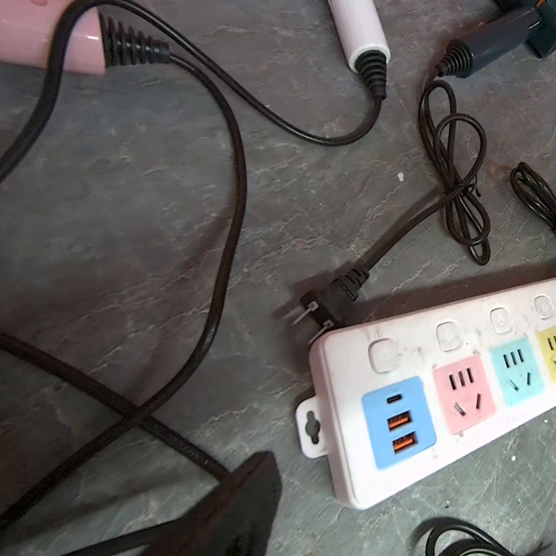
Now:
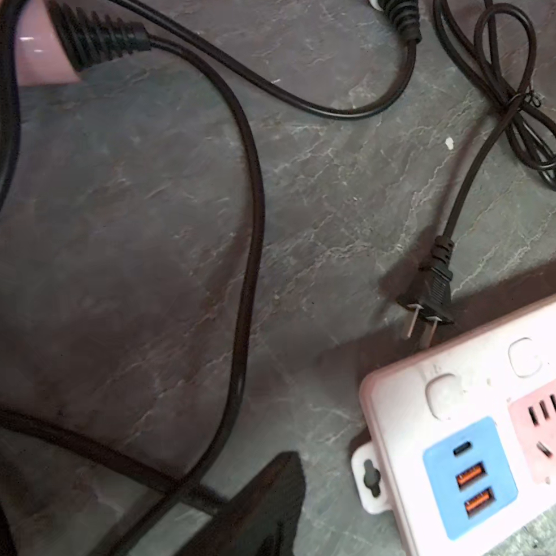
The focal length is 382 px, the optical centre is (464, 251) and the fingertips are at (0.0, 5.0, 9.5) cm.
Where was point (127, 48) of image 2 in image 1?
[151, 58]
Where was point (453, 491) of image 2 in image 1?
[384, 431]
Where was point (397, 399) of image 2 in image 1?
[345, 351]
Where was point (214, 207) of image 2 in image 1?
[201, 191]
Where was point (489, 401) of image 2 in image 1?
[418, 364]
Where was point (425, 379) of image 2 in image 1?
[369, 340]
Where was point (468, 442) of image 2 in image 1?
[399, 394]
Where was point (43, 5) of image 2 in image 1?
[97, 16]
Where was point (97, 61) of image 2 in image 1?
[123, 63]
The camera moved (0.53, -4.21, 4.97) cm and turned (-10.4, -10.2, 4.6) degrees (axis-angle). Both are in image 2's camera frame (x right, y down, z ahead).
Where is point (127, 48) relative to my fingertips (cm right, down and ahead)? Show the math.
Same point in image 1: (151, 58)
Lens distortion: small
With the camera's turn undone = (151, 58) rotated by (10.4, 10.2, -4.6) degrees = (211, 18)
Disparity in x = 211 − 127 = 84 px
Pixels from centre = 211 − 464 = -253 px
Depth = (focal length × move right − pixels from centre × move ahead) / disparity = (382 × 0.53 − (-253) × 4.97) / 84 = (202.46 − (-1257.41)) / 84 = 1459.87 / 84 = 17.4 cm
Right of the camera ≈ -15.4 cm
Down from the camera ≈ -8.7 cm
From the fingertips = (right, down, depth) − fingertips = (-15.4, -8.7, 17.4) − (0.0, 5.0, 9.5) = (-15.4, -13.7, 7.9) cm
Between the fingers? no
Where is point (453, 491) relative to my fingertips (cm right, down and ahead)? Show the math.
Same point in image 1: (384, 431)
Lens distortion: small
With the camera's turn undone = (384, 431) rotated by (10.4, 10.2, -4.6) degrees = (467, 352)
Disparity in y = 352 − 491 = -139 px
Pixels from centre = 352 − 251 = 101 px
Depth = (focal length × move down − pixels from centre × move ahead) / disparity = (382 × (-4.21) − 101 × 4.97) / (-139) = (-1608.22 − 501.97) / (-139) = -2110.19 / (-139) = 15.2 cm
Right of the camera ≈ -0.4 cm
Down from the camera ≈ 9.0 cm
From the fingertips = (right, down, depth) − fingertips = (-0.4, 9.0, 15.2) − (0.0, 5.0, 9.5) = (-0.4, 4.0, 5.7) cm
Between the fingers? no
